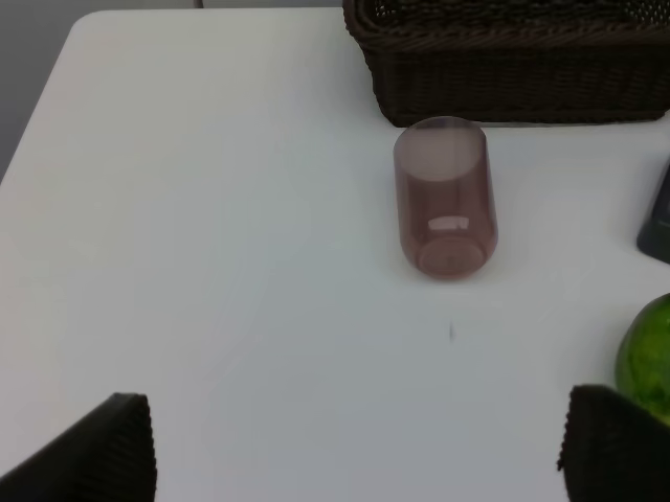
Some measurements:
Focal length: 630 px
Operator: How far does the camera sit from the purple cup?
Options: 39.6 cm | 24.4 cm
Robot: 39.6 cm
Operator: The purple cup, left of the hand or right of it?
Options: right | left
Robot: right
